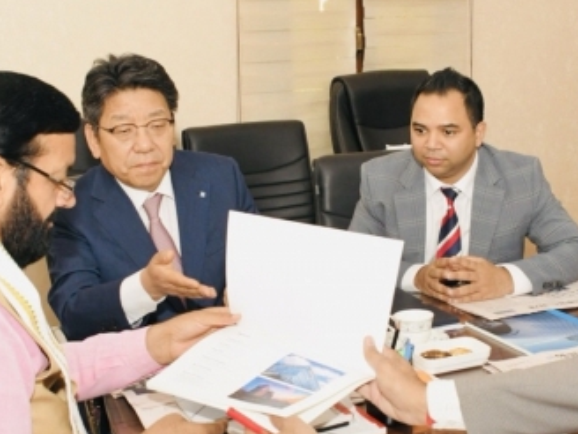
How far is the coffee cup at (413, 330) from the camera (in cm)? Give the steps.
Endpoints: (399, 310), (399, 351)
Actual size ≈ 8.4 cm
Size in the image = 351 - 310 = 41 px
Focal length ≈ 1080 px
Depth = focal length × actual size / size in the image = 1080 × 8.4 / 41 = 221.3 cm
